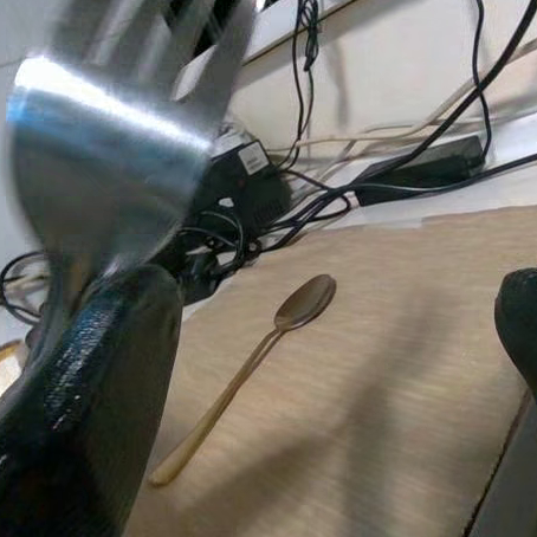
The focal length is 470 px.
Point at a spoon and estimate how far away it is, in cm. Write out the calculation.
Location: (256, 364)
Edge pixels: (149, 480), (330, 276)
Apparent span = sqrt((330 - 149)**2 + (480 - 276)**2) = 273 px
True span ~ 19.0 cm
Distance = focal length * true span / apparent span = 470 * 19.0 / 273 = 32.7 cm
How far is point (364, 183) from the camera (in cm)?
50.1
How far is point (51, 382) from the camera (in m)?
0.061
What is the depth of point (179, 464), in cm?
25.1
